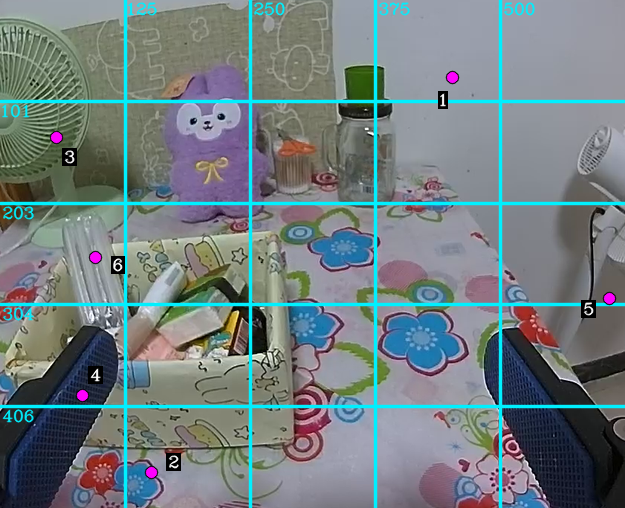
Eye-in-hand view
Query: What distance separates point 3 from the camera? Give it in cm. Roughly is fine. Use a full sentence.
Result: In camera coordinates, point 3 has a depth of 48 centimeters.
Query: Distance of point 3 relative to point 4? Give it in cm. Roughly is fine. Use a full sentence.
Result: Going straight from point 4 to point 3 covers 50 centimeters.
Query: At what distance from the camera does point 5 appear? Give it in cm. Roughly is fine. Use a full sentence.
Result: The estimated depth of point 5 from the camera is 98 centimeters.
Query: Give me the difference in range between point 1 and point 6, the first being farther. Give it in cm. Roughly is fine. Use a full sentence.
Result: Measured from the camera, point 1 sits behind point 6 by 31 centimeters.
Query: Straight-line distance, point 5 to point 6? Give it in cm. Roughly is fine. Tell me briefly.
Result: Straight-line distance, point 5 to point 6: 113 centimeters.
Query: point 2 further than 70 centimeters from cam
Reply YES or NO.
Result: NO
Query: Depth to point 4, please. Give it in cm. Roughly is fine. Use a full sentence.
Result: Looking through the camera, point 4 is about 9 centimeters away.
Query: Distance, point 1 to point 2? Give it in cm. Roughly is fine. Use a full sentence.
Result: The straight-line distance between point 1 and point 2 is 67 centimeters.
